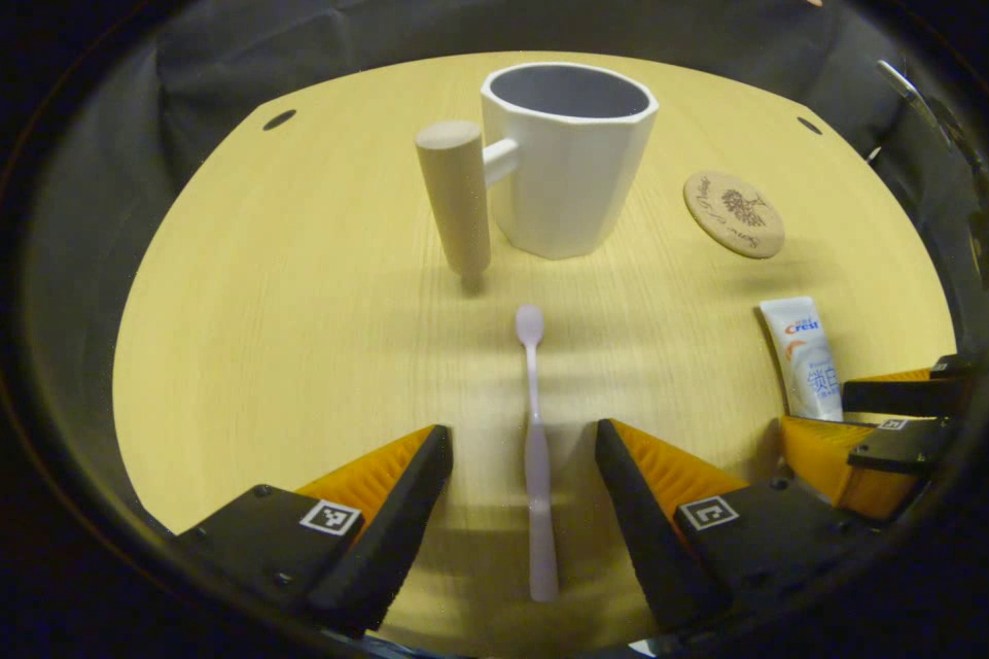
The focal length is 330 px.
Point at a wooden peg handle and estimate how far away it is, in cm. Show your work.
Pixel: (458, 196)
Endpoints: (432, 211), (486, 203)
Size in the image = sqrt((486 - 432)^2 + (211 - 203)^2) = 55 px
Actual size: about 2.2 cm
Depth = focal length * actual size / size in the image = 330 * 2.2 / 55 = 13.2 cm
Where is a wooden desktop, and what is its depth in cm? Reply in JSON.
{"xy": [285, 309], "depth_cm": 19.7}
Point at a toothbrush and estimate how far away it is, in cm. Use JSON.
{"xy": [534, 434], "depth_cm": 15.1}
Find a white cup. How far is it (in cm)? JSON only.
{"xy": [571, 159], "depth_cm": 13.0}
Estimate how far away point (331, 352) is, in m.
0.18
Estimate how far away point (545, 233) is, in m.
0.18
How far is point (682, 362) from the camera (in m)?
0.17
